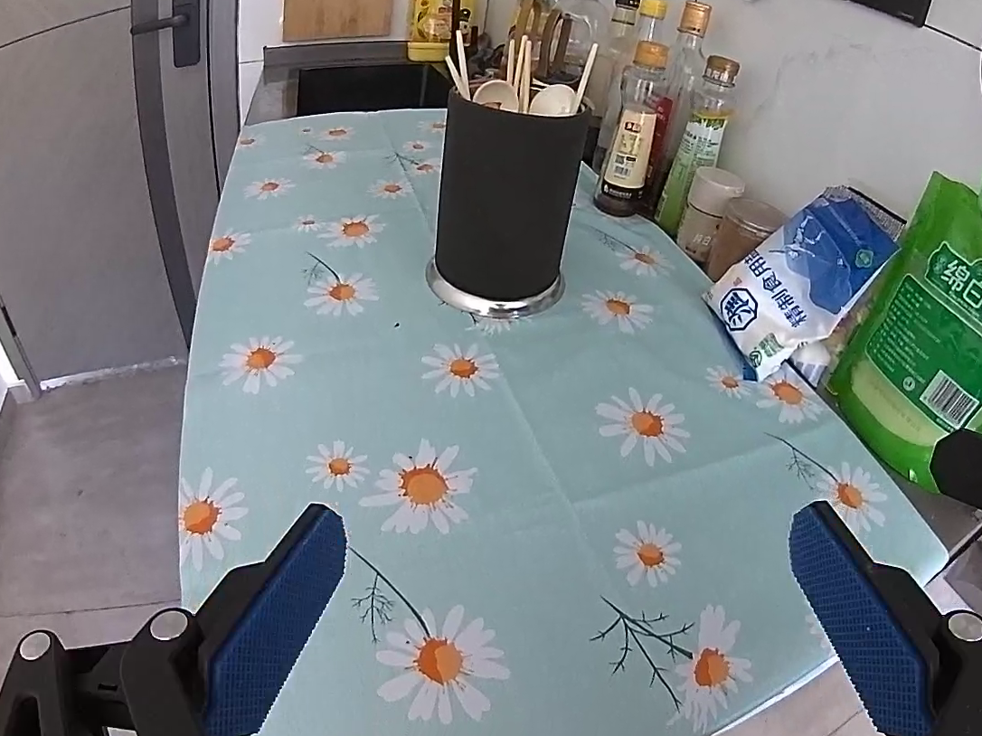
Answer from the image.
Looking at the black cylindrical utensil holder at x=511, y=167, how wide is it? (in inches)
4.0
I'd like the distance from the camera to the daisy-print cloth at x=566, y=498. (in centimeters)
32.2
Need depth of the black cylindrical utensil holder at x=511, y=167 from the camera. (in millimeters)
373
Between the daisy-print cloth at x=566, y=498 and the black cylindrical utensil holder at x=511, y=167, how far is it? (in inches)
8.8
